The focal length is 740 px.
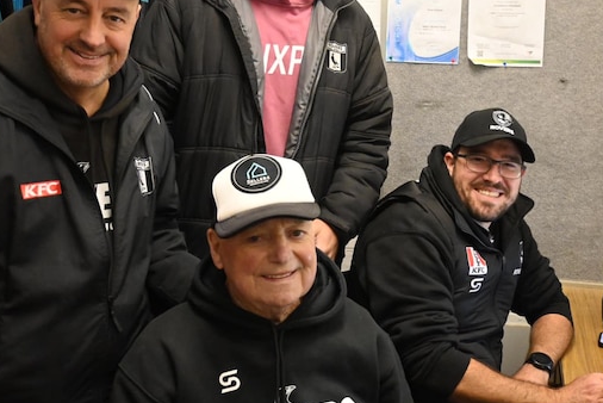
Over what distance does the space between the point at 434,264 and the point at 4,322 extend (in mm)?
945

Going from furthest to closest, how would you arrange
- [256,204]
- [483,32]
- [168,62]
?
[483,32]
[168,62]
[256,204]

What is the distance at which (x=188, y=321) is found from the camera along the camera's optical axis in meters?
1.39

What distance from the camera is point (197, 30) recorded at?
1.87m

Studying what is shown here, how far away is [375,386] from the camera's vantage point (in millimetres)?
1441

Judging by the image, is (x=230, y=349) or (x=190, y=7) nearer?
(x=230, y=349)

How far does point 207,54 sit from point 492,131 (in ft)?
2.45

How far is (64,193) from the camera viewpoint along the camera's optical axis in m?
1.36

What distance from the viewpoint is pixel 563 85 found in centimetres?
233

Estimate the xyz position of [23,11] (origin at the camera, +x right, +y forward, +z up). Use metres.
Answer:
(-0.53, 1.40, 0.36)

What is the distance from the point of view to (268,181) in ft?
4.40

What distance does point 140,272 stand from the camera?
4.88 ft

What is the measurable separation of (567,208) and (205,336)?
58.5 inches

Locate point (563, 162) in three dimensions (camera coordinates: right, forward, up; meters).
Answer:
(0.85, 2.38, 0.13)

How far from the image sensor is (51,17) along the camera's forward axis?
1.35 metres

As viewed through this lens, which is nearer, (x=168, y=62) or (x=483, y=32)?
(x=168, y=62)

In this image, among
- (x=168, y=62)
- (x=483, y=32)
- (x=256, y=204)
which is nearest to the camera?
(x=256, y=204)

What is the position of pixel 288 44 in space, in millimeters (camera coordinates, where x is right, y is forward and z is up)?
(-32, 1895, 406)

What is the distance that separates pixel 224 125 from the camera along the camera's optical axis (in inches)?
73.6

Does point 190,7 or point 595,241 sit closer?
point 190,7

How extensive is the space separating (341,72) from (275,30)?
0.66ft

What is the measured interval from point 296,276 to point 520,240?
0.92m
